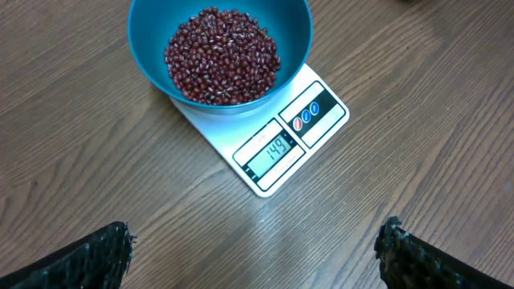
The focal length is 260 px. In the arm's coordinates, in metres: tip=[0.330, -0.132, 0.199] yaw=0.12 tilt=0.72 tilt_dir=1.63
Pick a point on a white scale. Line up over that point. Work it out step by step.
White scale: pixel (267, 140)
Where the gripper would land: (246, 223)
Offset right in the picture ≈ 0.020 m
Offset up in the picture ≈ 0.092 m
Picture right, in the arm's axes = (cos(yaw), sin(yaw)) = (cos(0.12), sin(0.12)) = (0.993, 0.120)
Picture up, in the arm's axes = (-sin(yaw), cos(yaw)) = (-0.120, 0.993)
Move = offset right × picture right + offset up × picture up = 0.020 × (0.993, 0.120) + 0.092 × (-0.120, 0.993) = (0.009, 0.094) m
New position = tip + move = (0.330, -0.132) + (0.009, 0.094) = (0.339, -0.038) m
Distance to move = √(0.009² + 0.094²) = 0.094 m
Lined up before the move (within 0.02 m)? 0.094 ≥ 0.02, so no
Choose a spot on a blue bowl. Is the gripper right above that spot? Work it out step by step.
Blue bowl: pixel (156, 16)
Where the gripper would land: (246, 223)
Offset right in the picture ≈ -0.098 m
Offset up in the picture ≈ 0.203 m
Picture right, in the arm's axes = (cos(yaw), sin(yaw)) = (cos(0.12), sin(0.12)) = (0.993, 0.120)
Picture up, in the arm's axes = (-sin(yaw), cos(yaw)) = (-0.120, 0.993)
Move = offset right × picture right + offset up × picture up = -0.098 × (0.993, 0.120) + 0.203 × (-0.120, 0.993) = (-0.122, 0.190) m
New position = tip + move = (0.330, -0.132) + (-0.122, 0.190) = (0.208, 0.058) m
Distance to move = √((-0.122)² + 0.190²) = 0.226 m
Lined up (within 0.02 m)? 0.226 ≥ 0.02, so no
